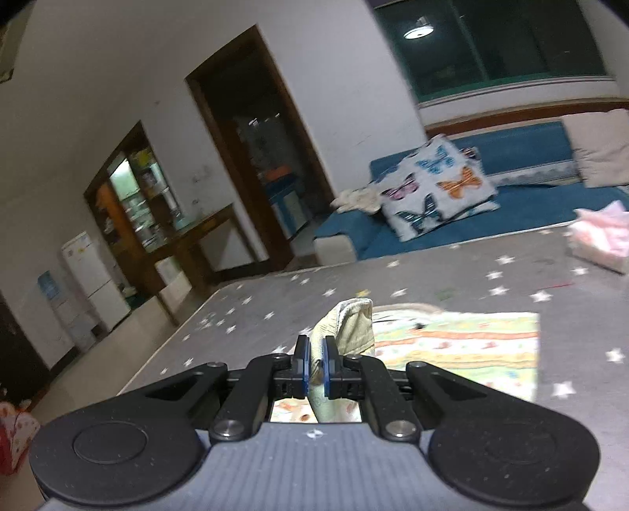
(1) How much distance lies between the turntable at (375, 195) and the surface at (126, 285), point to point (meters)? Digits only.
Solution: Not visible
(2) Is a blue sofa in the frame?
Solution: Yes
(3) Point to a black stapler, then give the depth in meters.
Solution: Black stapler not found
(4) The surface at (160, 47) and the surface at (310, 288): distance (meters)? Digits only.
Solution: 2.9
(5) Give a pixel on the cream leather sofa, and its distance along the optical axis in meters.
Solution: Not in this picture
